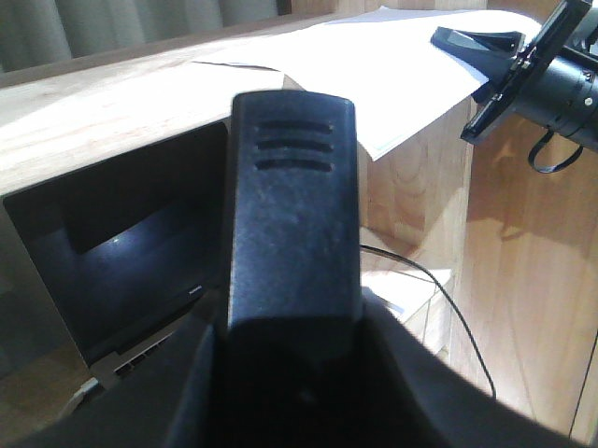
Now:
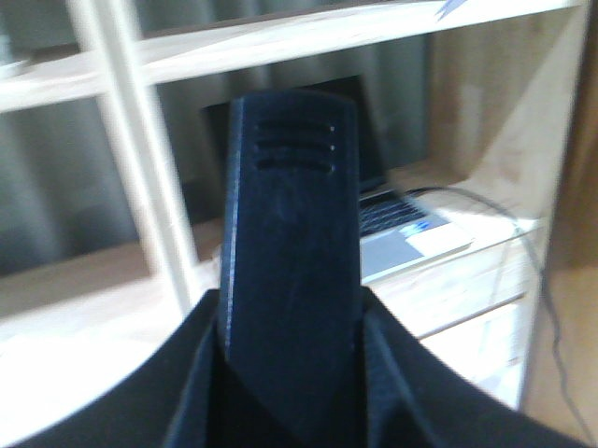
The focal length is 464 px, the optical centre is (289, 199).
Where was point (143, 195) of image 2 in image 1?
out of view
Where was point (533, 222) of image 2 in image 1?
[449, 272]
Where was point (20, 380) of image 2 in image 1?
out of view
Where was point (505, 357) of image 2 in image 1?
hidden
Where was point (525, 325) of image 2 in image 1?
hidden
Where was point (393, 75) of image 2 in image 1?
hidden
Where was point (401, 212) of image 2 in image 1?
hidden
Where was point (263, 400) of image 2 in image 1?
on the gripper
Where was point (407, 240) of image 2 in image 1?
hidden
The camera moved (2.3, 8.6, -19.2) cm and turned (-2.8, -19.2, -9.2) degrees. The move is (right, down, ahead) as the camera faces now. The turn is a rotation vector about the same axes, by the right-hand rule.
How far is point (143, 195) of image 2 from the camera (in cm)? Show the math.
Same point in image 1: out of view, so can't triangulate
Estimated depth ≈ 45.5 cm
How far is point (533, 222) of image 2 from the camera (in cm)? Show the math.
Same point in image 1: (449, 272)
Lens distortion: small
Without the rotation = (449, 272) rotated by (2.8, 19.2, 9.2) degrees = (635, 304)
Shift in x = 635 - 533 = 102 px
Pixels from centre = 635 - 289 = 346 px
Depth = (focal length × move right - pixels from centre × move ahead) / shift = (464 × 2.3 - 346 × (-19.2)) / 102 = (1067.2 - (-6643.2)) / 102 = 7710.4 / 102 = 75.6 cm
